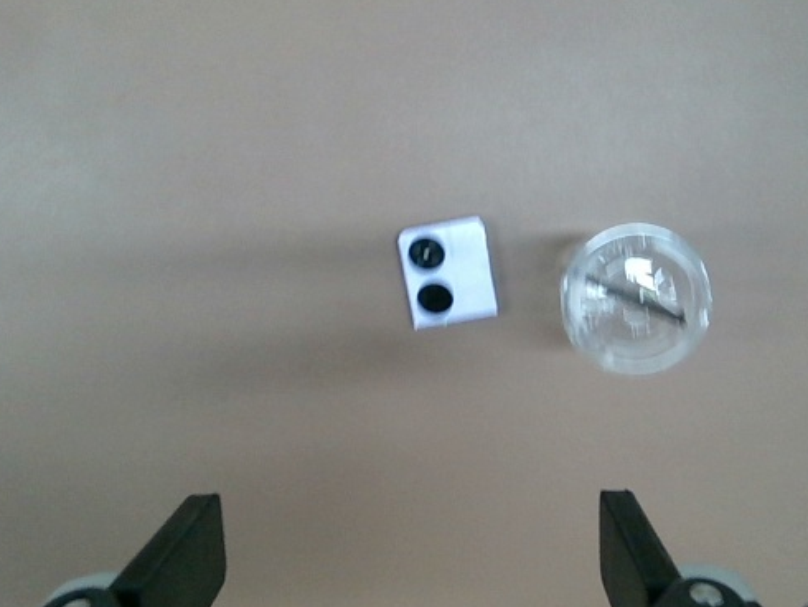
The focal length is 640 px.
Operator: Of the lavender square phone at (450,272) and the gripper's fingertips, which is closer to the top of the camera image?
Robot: the lavender square phone at (450,272)
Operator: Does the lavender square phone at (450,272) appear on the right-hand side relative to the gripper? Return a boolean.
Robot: true
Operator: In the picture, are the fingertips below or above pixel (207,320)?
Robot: below
